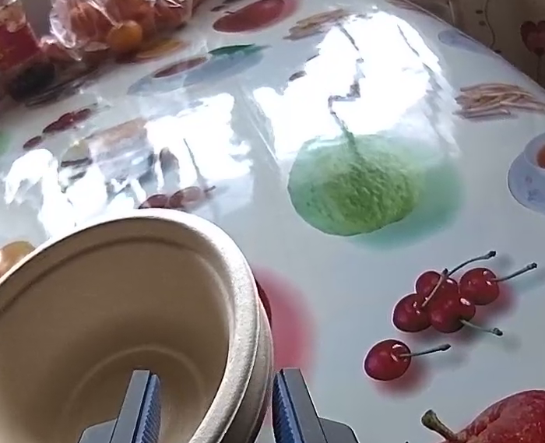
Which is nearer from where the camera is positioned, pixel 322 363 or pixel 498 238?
pixel 322 363

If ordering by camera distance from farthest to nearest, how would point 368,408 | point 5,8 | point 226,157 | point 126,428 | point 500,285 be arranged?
1. point 5,8
2. point 226,157
3. point 500,285
4. point 368,408
5. point 126,428

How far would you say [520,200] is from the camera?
217 mm

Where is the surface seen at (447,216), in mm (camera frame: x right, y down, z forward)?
(85, -4, 224)

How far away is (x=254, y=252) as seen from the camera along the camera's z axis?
0.238 meters

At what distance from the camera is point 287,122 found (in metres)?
0.315

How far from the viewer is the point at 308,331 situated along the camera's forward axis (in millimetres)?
198

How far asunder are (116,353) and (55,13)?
54.1 cm

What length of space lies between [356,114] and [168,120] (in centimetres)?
14.5

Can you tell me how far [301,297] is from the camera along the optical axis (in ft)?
0.695

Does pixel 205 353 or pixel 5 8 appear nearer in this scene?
pixel 205 353

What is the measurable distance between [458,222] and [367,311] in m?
0.066

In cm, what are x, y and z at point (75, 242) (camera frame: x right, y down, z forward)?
(-7.8, 0.8, 18.0)

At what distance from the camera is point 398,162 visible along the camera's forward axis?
26.0 cm

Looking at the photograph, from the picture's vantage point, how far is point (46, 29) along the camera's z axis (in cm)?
66.2

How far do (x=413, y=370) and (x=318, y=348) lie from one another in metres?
0.041

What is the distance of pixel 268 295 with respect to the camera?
0.217 meters

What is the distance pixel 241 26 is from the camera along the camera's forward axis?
475 mm

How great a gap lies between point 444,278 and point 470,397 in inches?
2.23

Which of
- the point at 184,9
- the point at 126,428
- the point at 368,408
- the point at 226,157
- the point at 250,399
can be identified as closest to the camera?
the point at 126,428

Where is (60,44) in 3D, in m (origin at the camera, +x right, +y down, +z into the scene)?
(-0.245, -0.216, 0.506)

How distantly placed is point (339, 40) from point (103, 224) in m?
0.286

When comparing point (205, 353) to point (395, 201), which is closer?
point (205, 353)
